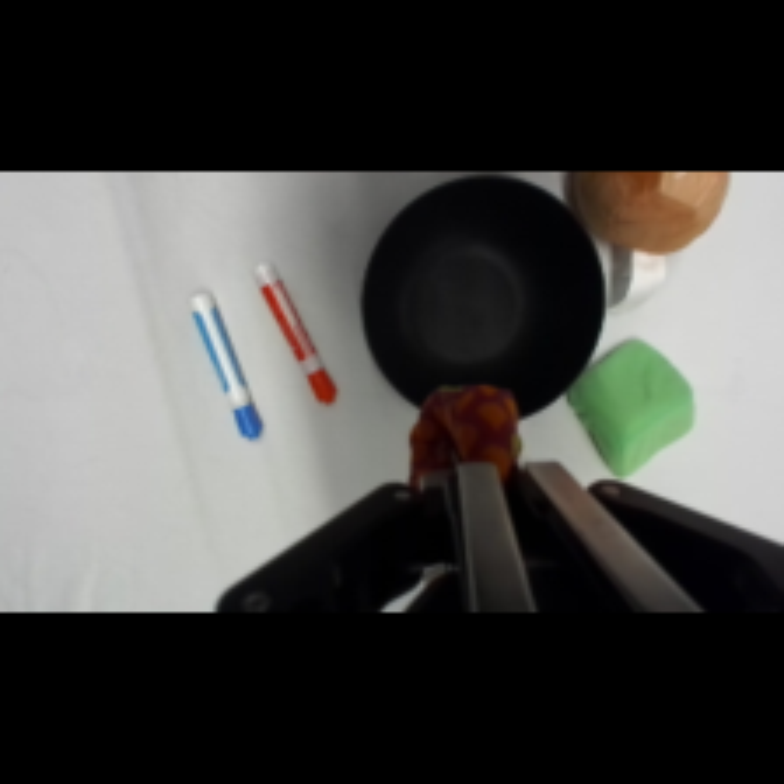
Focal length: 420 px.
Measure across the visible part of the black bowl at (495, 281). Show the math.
Actual size: about 17.6 cm
Edge pixels: (365, 297), (603, 297)
Size in the image = 603 - 365 = 238 px
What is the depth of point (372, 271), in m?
0.302
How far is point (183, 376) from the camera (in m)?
0.360
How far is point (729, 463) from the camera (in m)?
0.402
